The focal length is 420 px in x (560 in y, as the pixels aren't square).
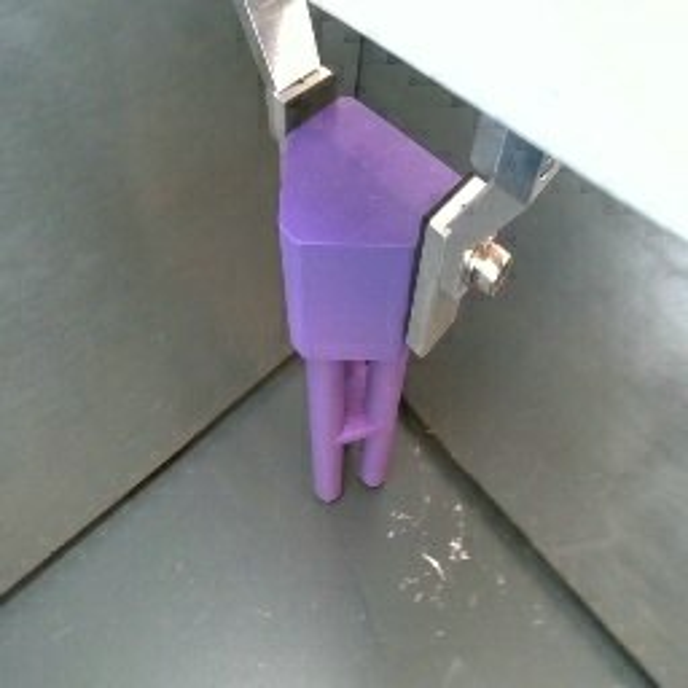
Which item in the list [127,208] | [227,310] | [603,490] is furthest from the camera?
[227,310]

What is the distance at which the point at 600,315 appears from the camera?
207 millimetres

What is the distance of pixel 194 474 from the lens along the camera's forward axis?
0.248 meters

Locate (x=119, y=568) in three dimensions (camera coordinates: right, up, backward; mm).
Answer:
(-115, -88, -222)

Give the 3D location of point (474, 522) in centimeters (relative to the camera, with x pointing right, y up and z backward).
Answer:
(7.7, -7.3, -23.3)

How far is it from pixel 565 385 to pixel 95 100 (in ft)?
0.884

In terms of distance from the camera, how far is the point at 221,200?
0.255 m

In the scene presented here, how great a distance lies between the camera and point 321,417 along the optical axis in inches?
7.68

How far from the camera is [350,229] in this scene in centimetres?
13.9

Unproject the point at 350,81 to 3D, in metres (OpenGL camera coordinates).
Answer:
(0.010, 0.140, -0.296)

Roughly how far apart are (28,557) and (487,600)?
0.772 feet

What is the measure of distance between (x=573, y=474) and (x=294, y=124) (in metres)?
0.180

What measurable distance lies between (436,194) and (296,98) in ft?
0.175

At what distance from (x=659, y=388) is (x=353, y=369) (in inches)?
5.60

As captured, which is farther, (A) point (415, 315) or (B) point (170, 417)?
(B) point (170, 417)

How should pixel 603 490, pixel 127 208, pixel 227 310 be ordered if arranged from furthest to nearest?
pixel 227 310 → pixel 127 208 → pixel 603 490

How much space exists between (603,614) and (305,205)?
0.197 metres

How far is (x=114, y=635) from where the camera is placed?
20.7cm

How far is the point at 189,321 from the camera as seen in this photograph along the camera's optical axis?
247 mm

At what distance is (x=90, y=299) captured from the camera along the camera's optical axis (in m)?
0.223

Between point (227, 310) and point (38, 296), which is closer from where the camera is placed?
point (38, 296)

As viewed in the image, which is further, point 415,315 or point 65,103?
point 65,103

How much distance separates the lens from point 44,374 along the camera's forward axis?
213mm
